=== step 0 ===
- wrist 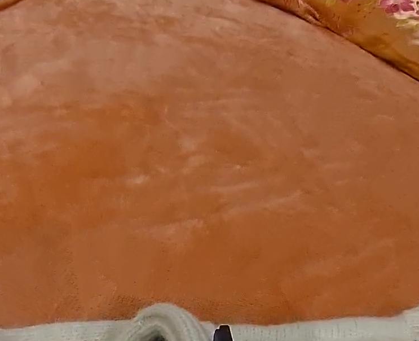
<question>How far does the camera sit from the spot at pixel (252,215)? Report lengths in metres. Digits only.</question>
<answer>0.19</answer>
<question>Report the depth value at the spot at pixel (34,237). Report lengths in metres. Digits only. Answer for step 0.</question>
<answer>0.14</answer>
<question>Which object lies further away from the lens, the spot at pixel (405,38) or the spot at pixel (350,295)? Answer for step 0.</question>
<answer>spot at pixel (405,38)</answer>
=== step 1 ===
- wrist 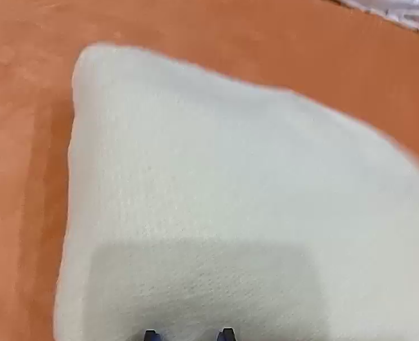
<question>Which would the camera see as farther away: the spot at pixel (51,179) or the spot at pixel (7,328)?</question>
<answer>spot at pixel (51,179)</answer>
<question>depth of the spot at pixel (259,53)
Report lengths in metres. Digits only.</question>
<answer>0.45</answer>
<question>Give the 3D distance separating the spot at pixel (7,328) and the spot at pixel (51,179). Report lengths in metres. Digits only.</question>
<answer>0.11</answer>
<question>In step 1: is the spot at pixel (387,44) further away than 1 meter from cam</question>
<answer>no</answer>
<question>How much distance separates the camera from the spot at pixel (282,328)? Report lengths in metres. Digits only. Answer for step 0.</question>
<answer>0.13</answer>
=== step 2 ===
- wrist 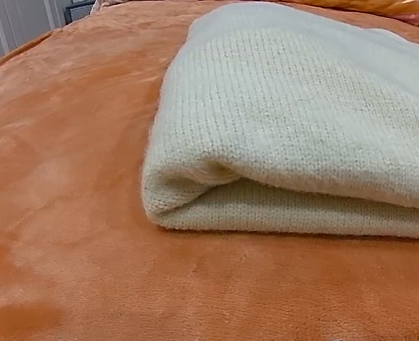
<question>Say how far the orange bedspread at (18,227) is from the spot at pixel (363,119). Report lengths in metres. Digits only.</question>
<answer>0.17</answer>
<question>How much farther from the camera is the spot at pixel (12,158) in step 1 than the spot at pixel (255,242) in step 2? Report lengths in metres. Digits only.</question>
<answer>0.10</answer>
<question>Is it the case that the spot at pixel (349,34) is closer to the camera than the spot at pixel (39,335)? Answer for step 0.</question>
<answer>no</answer>
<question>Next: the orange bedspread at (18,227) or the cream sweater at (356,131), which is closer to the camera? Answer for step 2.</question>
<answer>cream sweater</answer>
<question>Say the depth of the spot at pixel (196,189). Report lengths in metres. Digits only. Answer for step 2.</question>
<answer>0.14</answer>
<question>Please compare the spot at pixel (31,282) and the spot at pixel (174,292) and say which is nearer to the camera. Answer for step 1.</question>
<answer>spot at pixel (174,292)</answer>
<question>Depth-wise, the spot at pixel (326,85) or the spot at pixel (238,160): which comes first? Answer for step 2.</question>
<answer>spot at pixel (238,160)</answer>
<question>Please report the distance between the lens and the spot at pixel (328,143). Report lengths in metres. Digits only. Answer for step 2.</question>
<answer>0.12</answer>
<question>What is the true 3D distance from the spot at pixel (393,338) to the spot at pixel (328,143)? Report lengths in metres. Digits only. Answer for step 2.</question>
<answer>0.07</answer>
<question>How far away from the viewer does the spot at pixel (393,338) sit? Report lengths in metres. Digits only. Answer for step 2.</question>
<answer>0.10</answer>
